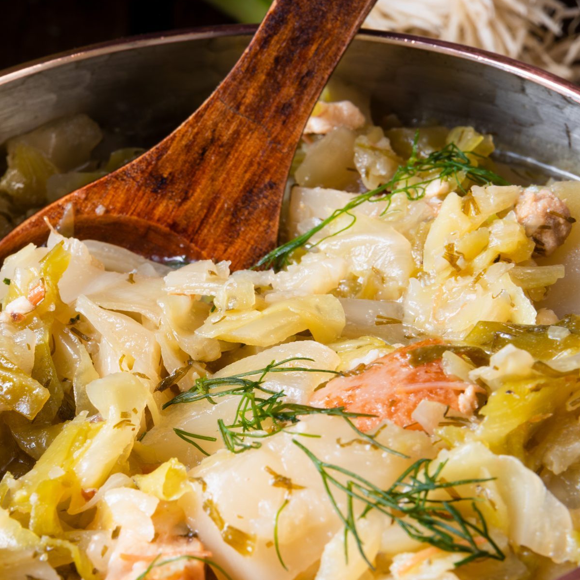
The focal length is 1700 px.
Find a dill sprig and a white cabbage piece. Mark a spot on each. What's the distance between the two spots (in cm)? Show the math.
Dill sprig: at (340, 479), depth ≈ 31.8 cm
White cabbage piece: at (300, 497), depth ≈ 31.7 cm
Gap across the image ≈ 0.8 cm
Depth gap = 31.8 - 31.7 = 0.1 cm
Total distance = √(gap across the image² + depth gap²) = √(0.8² + 0.1²) = 0.8 cm
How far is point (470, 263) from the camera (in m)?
0.371
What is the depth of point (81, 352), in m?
0.367
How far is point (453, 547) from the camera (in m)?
0.306
